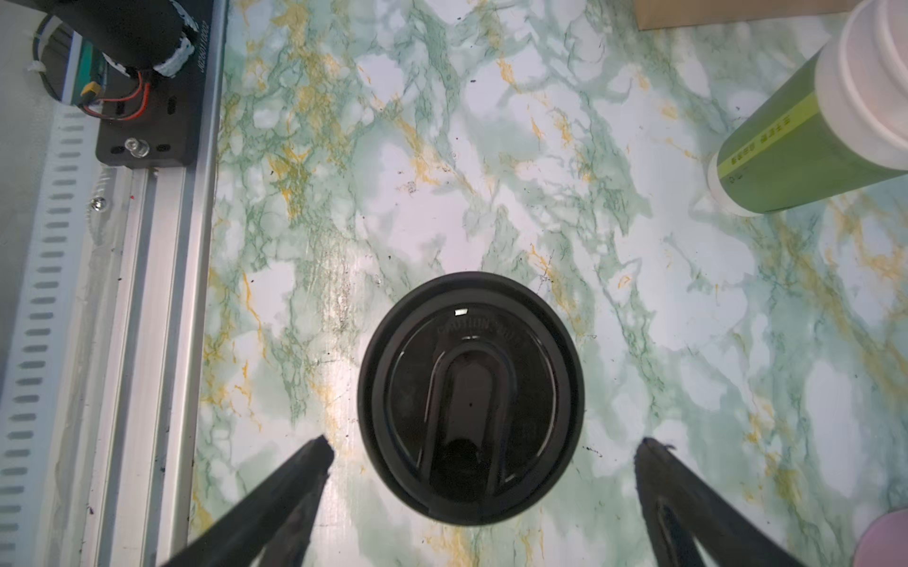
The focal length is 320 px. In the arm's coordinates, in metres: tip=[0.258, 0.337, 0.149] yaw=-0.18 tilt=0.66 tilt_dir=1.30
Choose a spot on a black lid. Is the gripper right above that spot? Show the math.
Black lid: pixel (471, 379)
Going straight down, the gripper lands at: (470, 443)
Error right in the picture ≈ 0.000 m
Error up in the picture ≈ 0.020 m
Picture right, in the arm's axes = (cos(yaw), sin(yaw)) = (cos(-0.18), sin(-0.18)) = (0.984, -0.179)
Picture up, in the arm's axes = (-sin(yaw), cos(yaw)) = (0.179, 0.984)
Move = error right · picture right + error up · picture up = 0.000 · (0.984, -0.179) + 0.020 · (0.179, 0.984) = (0.004, 0.020) m
Goal = tip + move = (0.258, 0.337) + (0.004, 0.020) = (0.262, 0.357) m
Distance to move = √(0.004² + 0.020²) = 0.02040 m
Lined up (within 0.02 m)? 0.02040 ≥ 0.02, so no
